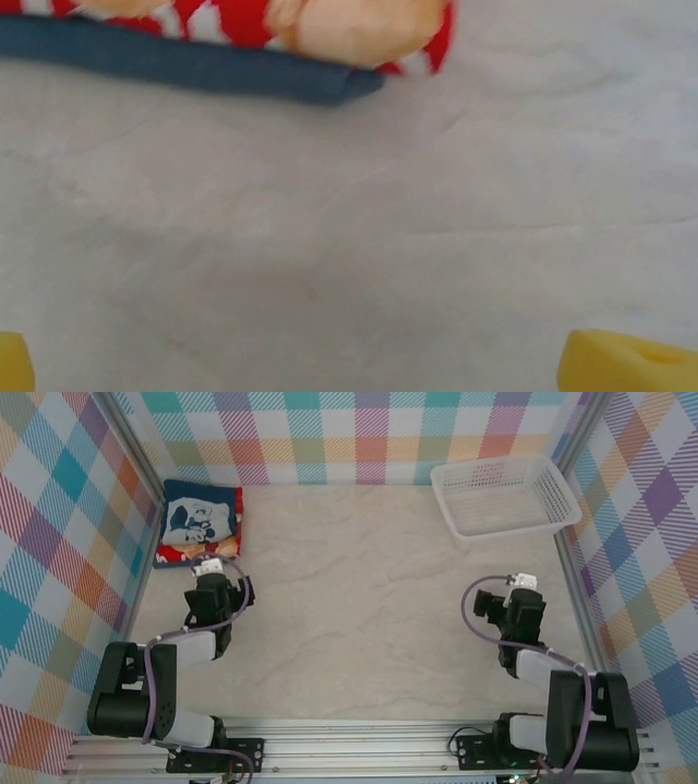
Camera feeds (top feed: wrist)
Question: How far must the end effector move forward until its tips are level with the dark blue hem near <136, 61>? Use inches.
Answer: 4.9 inches forward.

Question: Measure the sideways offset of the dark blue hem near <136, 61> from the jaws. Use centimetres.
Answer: Around 5.7 centimetres to the left.

